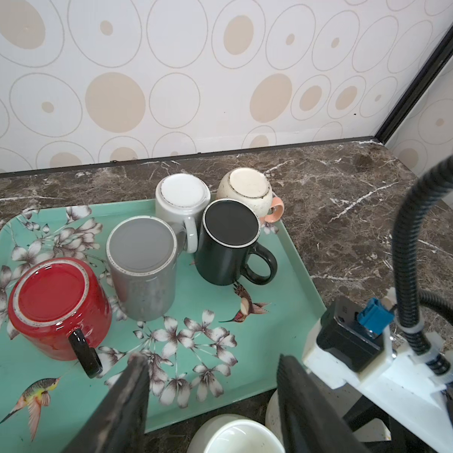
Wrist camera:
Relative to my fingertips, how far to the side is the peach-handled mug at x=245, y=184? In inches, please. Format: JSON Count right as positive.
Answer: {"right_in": 2.1}
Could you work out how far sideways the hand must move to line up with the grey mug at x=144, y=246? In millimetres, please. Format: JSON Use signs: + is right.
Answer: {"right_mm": -71}
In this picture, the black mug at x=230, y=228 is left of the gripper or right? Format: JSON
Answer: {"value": "right"}
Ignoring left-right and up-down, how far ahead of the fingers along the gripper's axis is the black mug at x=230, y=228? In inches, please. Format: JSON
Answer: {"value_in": 9.2}
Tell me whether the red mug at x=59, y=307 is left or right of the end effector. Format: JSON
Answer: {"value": "left"}
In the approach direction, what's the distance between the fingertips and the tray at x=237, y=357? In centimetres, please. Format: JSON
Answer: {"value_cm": 16.4}
